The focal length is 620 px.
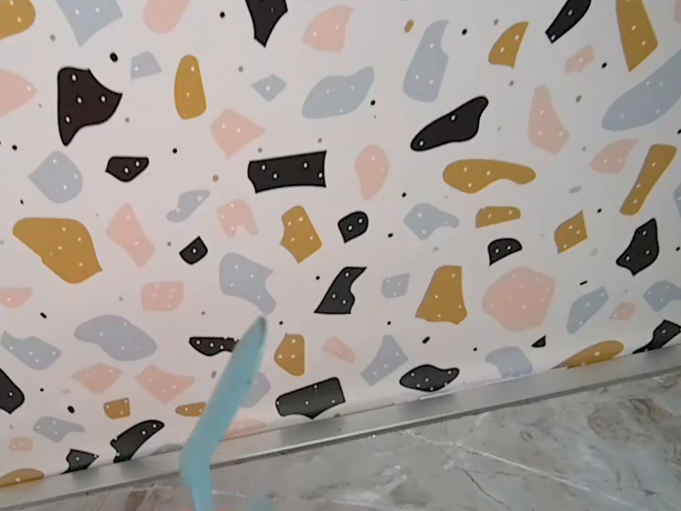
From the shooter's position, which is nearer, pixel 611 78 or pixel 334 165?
pixel 334 165

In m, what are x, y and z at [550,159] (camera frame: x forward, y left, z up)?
(0.487, -0.131, 0.057)

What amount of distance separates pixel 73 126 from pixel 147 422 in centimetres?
23.4

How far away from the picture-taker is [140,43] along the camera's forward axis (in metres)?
0.354

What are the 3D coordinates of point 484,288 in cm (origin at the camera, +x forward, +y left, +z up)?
(52.2, -9.9, -2.6)

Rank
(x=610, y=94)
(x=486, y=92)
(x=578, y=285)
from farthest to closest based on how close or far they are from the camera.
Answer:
(x=578, y=285), (x=610, y=94), (x=486, y=92)

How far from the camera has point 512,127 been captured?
18.31 inches

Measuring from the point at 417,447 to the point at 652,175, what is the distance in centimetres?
24.1

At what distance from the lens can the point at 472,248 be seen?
19.72 inches

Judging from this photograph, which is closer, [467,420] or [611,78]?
[611,78]

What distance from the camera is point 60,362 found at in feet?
1.405

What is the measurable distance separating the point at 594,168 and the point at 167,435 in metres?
0.361

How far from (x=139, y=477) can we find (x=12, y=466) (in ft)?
0.359

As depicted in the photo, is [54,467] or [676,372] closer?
[54,467]

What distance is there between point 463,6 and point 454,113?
0.196 feet

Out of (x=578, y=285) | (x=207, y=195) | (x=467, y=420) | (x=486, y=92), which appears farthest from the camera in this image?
(x=578, y=285)

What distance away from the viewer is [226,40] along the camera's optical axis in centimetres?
37.2

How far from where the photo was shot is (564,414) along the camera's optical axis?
52.0 cm

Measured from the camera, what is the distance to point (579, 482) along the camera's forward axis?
47.0cm

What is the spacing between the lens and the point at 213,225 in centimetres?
42.3

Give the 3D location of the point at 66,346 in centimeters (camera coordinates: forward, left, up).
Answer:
(42.4, 20.1, -6.3)

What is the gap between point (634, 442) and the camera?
502 mm

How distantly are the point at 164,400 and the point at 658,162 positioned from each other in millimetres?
386
